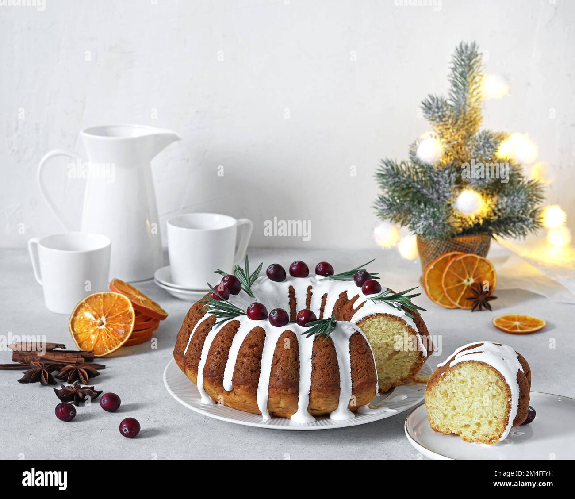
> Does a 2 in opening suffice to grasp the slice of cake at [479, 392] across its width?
No.
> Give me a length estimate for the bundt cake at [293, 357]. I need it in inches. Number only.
9.3
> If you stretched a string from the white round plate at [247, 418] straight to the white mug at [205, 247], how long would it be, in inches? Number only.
14.6
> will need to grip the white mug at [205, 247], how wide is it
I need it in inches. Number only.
4.5
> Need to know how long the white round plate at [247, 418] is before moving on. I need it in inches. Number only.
9.2
